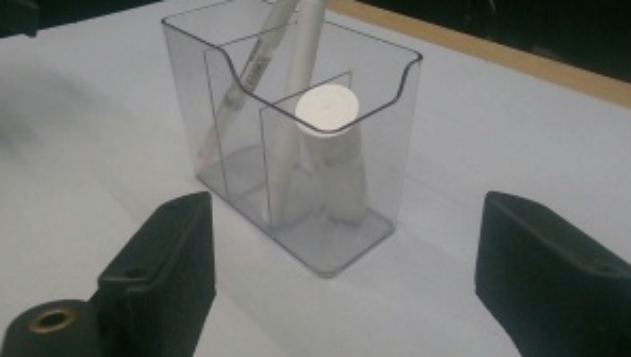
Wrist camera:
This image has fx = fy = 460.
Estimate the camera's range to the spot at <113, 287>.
6.5 centimetres
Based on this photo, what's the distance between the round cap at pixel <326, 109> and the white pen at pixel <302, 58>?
5.4 centimetres
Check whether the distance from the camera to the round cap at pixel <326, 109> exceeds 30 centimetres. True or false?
false
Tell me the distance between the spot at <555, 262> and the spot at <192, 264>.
5.8 centimetres
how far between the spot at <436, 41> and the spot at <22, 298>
48.4 centimetres
